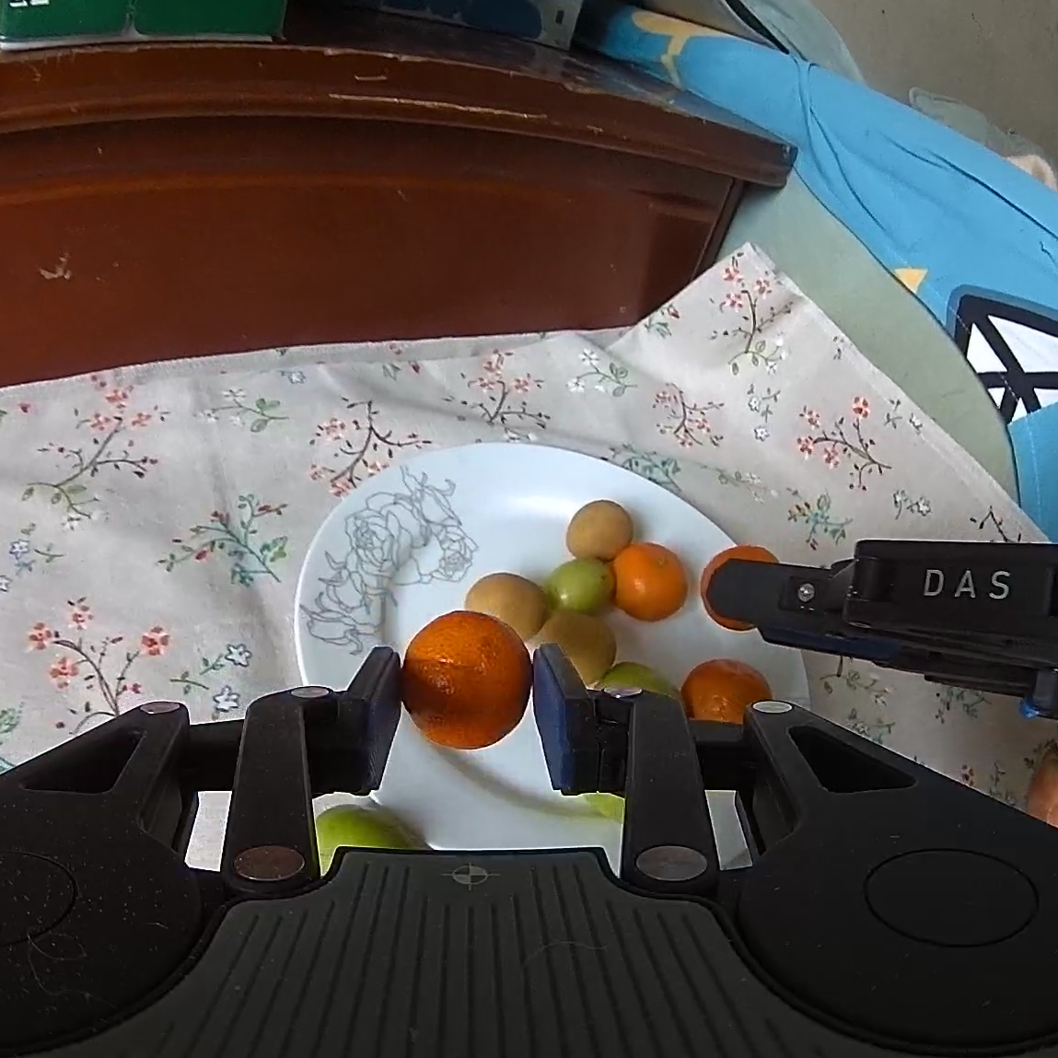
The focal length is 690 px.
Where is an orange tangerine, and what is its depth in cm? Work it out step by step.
Position in the image: (465, 680)
Endpoints: (466, 610), (466, 749)
Span in pixels = 749 - 610 = 139 px
Actual span: about 3.0 cm
Distance = focal length * actual span / span in pixels = 690 * 3.0 / 139 = 14.9 cm
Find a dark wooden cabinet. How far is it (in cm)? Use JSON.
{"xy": [306, 211], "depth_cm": 28.5}
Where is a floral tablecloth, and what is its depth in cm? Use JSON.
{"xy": [9, 525], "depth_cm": 23.6}
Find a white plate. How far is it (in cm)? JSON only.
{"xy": [377, 587], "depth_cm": 25.1}
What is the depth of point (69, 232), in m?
0.239
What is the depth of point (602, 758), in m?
0.104
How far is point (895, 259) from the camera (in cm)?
31.1
